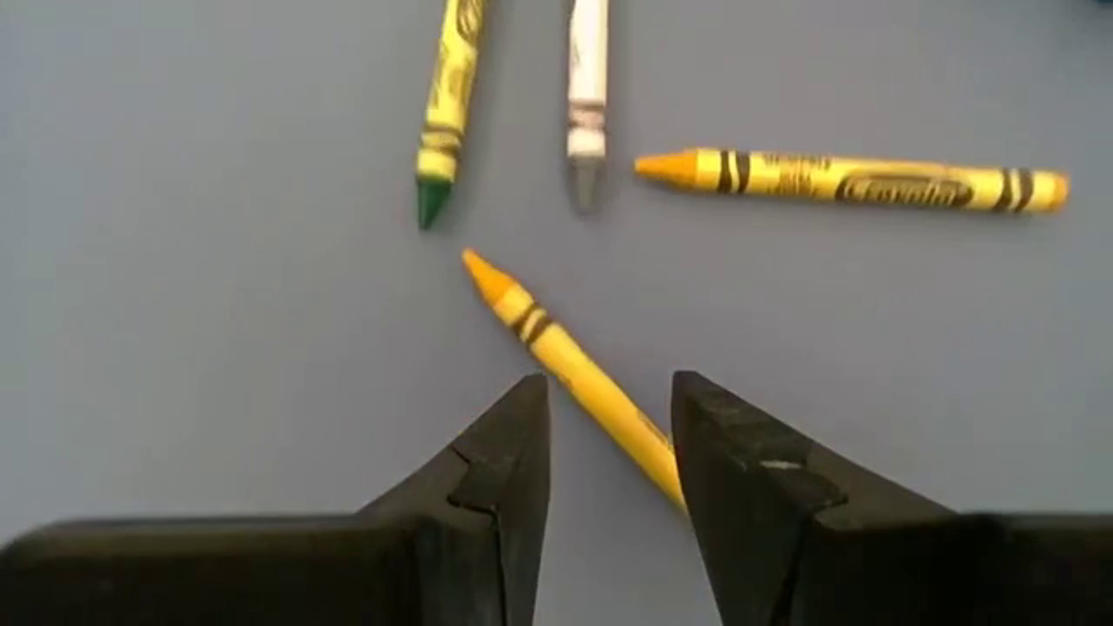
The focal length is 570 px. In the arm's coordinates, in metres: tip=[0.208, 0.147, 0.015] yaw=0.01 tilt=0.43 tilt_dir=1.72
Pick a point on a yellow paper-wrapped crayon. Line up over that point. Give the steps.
Yellow paper-wrapped crayon: at (461, 28)
Spot straight below the gripper: (609, 403)
Gap right in the picture: about -0.031 m
Gap up in the picture: about 0.082 m
Picture right, in the arm's axes = (cos(yaw), sin(yaw)) = (cos(0.01), sin(0.01)) = (1.000, 0.010)
Picture up, in the arm's axes = (-sin(yaw), cos(yaw)) = (-0.010, 1.000)
Move = gap right * picture right + gap up * picture up = -0.031 * (1.000, 0.010) + 0.082 * (-0.010, 1.000) = (-0.032, 0.082) m
Goal = tip + move = (0.208, 0.147) + (-0.032, 0.082) = (0.176, 0.229) m
Length of the move = sqrt((-0.032)^2 + 0.082^2) = 0.088 m
Already lined up (within 0.02 m)? 0.088 >= 0.02, so no
